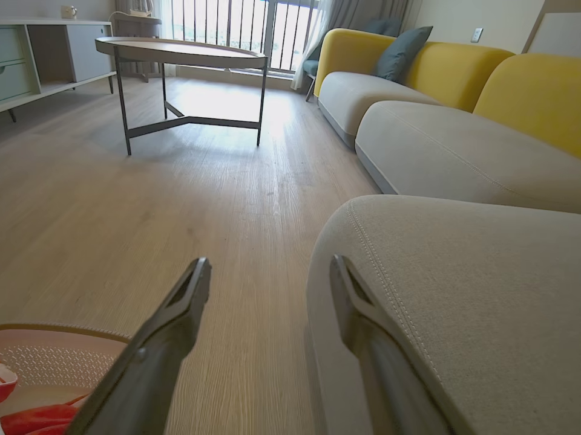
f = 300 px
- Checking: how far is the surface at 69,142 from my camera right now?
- 1.43 m
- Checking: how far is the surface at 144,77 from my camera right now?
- 3.02 m
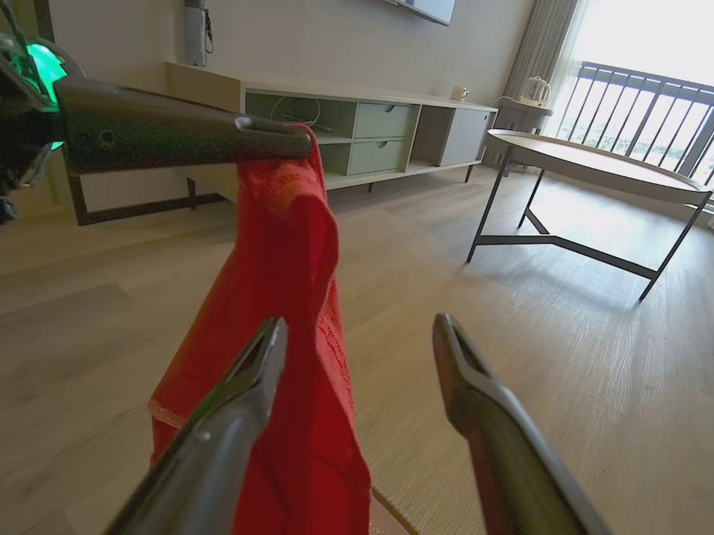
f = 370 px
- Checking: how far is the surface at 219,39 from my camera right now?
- 1.38 m
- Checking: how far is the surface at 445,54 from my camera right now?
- 2.48 m
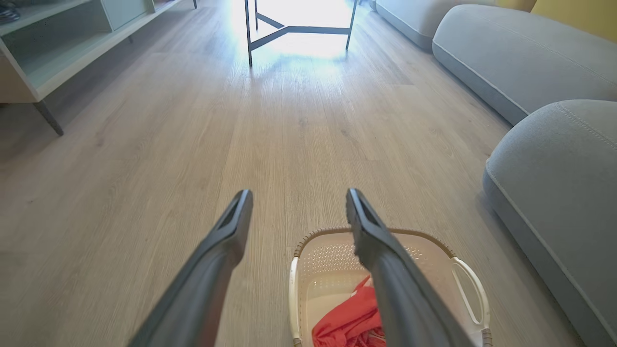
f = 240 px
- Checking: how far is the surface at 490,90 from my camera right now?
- 1.11 m
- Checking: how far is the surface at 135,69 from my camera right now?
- 1.21 m
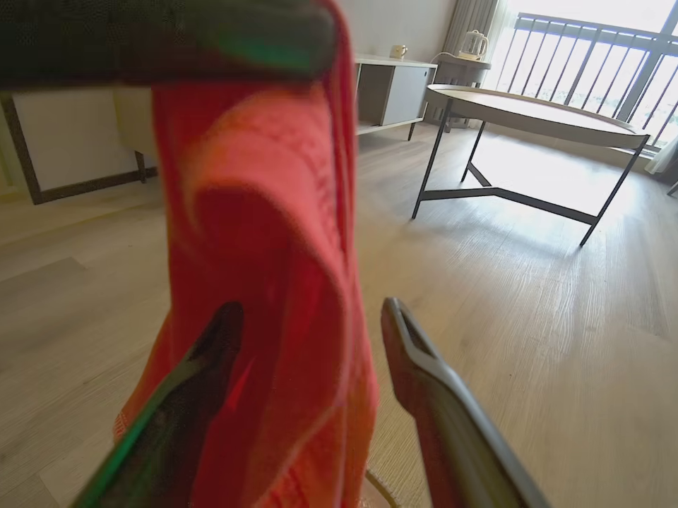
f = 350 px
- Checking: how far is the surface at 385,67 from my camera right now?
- 1.96 m
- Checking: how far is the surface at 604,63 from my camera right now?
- 3.09 m
